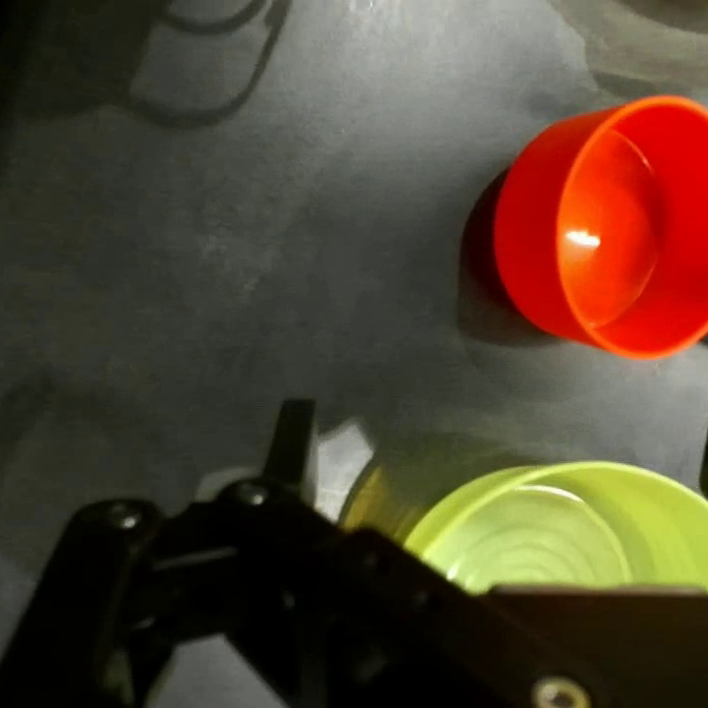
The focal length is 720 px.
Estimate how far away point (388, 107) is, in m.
0.23
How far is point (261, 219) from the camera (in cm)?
23.0
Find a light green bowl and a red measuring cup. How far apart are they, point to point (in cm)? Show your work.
Light green bowl: pixel (593, 524), depth ≈ 25.4 cm
Red measuring cup: pixel (623, 212), depth ≈ 24.4 cm
Difference across the image ≈ 10.8 cm
Depth difference = 25.4 − 24.4 = 1.0 cm
Straight-line distance = √(difference across the image² + depth difference²) = √(10.8² + 1.0²) = 10.8 cm
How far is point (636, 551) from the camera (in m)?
0.25
